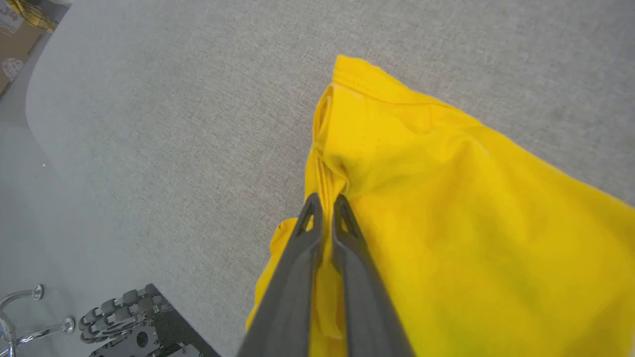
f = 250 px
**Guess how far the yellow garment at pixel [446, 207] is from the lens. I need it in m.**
0.110 metres

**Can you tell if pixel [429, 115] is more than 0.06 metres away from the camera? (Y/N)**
Y

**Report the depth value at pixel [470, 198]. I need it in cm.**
10.6 centimetres

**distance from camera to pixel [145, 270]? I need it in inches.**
7.5 inches

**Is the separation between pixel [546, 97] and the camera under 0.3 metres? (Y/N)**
Y

